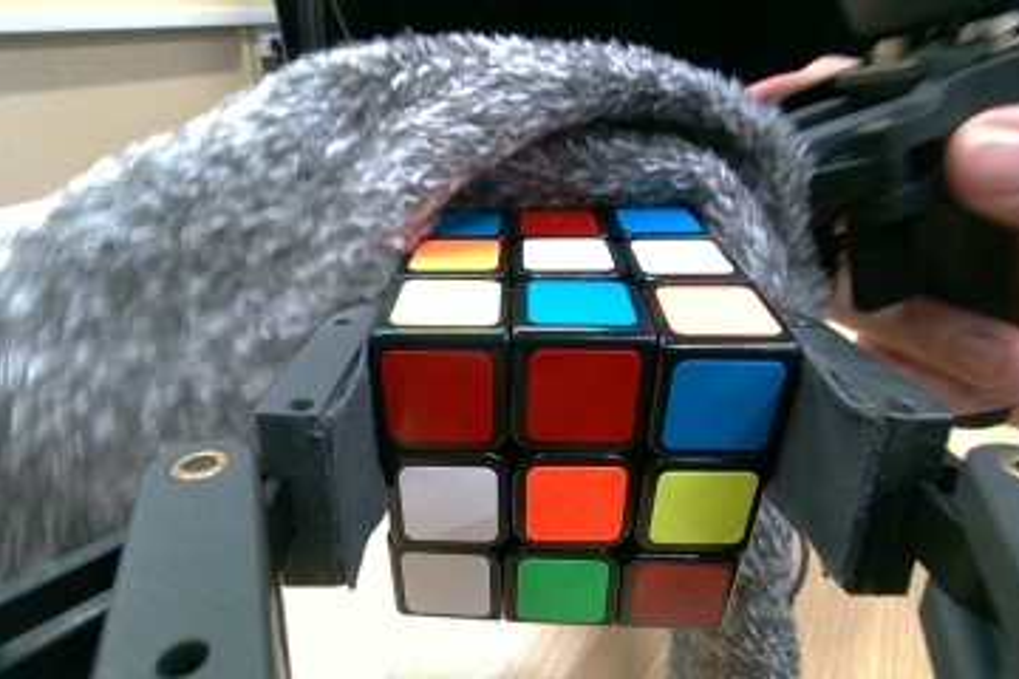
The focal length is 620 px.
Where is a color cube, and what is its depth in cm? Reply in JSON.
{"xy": [584, 349], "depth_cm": 7.9}
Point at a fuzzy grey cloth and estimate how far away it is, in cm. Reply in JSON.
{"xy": [318, 205], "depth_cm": 12.1}
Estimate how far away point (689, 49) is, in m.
1.10
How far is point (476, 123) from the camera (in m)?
0.12
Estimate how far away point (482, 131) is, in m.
0.12
